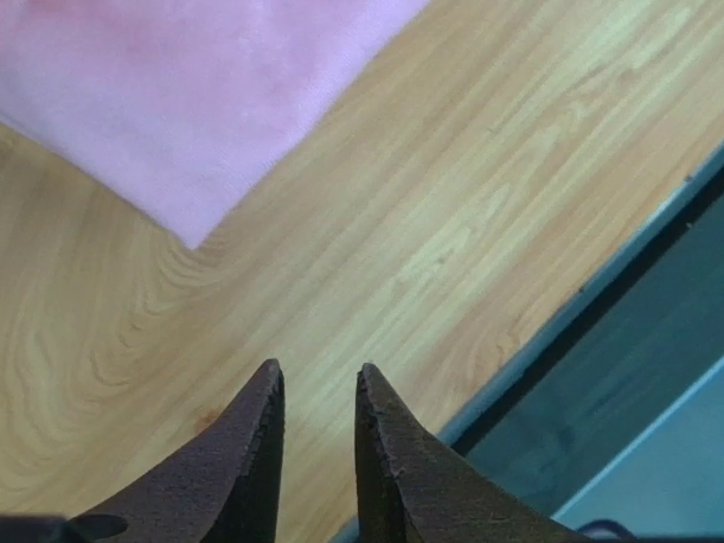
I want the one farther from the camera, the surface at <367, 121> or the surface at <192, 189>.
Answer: the surface at <367, 121>
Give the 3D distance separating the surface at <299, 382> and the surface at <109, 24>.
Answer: 158 mm
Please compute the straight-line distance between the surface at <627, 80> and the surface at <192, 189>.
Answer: 157 mm
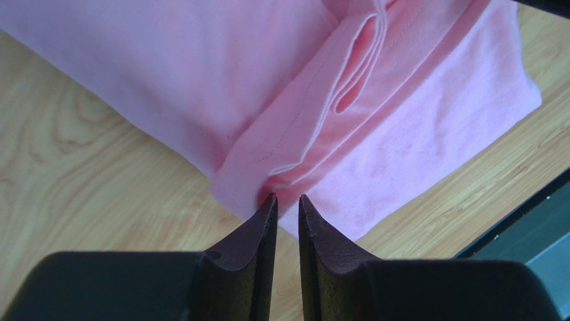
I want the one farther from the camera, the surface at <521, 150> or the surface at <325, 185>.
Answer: the surface at <521, 150>
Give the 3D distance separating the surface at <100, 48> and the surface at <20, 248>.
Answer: 134 mm
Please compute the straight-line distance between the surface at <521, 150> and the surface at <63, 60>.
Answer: 345 mm
